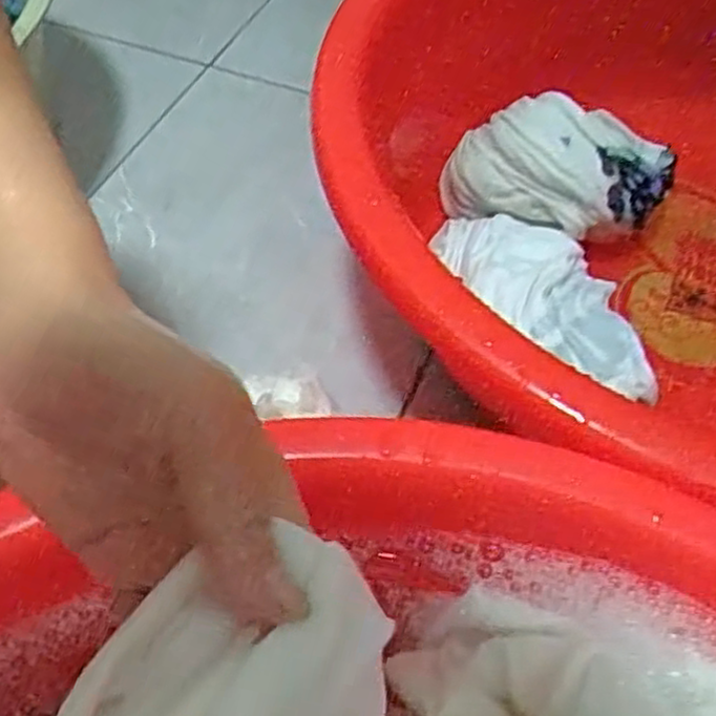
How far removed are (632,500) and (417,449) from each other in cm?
8.1

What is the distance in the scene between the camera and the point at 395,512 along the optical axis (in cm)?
29.9

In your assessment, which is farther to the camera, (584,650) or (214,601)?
(584,650)

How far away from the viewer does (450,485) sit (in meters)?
0.291

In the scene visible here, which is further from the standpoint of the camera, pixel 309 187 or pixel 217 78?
pixel 217 78

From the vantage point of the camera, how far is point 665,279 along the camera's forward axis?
0.512 m

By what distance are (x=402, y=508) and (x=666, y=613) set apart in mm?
101

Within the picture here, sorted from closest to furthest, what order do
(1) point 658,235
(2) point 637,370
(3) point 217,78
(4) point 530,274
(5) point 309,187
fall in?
(2) point 637,370 < (4) point 530,274 < (1) point 658,235 < (5) point 309,187 < (3) point 217,78

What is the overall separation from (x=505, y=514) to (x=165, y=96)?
54.7 centimetres

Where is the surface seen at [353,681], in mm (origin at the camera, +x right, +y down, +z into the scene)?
(-1, 81, 191)

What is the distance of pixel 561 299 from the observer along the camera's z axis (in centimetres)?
43.7

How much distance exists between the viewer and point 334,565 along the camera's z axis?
203mm

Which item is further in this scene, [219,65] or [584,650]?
[219,65]

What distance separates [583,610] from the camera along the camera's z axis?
10.93 inches

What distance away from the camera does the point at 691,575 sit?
0.900 ft

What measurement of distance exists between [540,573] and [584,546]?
19 mm

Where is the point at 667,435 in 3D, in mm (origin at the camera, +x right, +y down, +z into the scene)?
(123, 31, 302)

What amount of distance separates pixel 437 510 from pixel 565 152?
0.273 m

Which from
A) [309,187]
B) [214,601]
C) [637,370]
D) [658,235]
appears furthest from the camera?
[309,187]

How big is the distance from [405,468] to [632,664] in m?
0.103

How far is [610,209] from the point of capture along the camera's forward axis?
0.475m

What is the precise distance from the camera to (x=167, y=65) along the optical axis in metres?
0.690

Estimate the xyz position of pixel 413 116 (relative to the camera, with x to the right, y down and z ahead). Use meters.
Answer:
(0.043, -0.188, 0.593)
